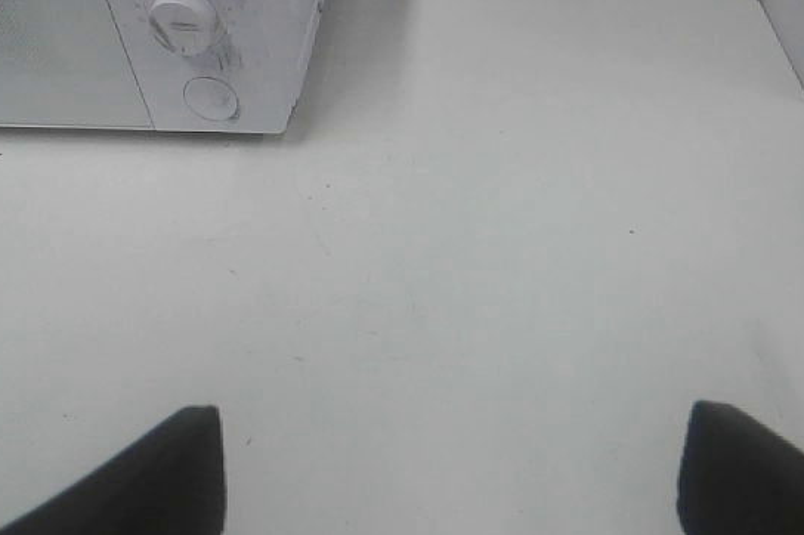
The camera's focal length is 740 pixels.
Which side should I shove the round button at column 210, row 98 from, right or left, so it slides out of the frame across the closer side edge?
right
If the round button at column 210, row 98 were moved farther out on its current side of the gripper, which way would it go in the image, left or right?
left
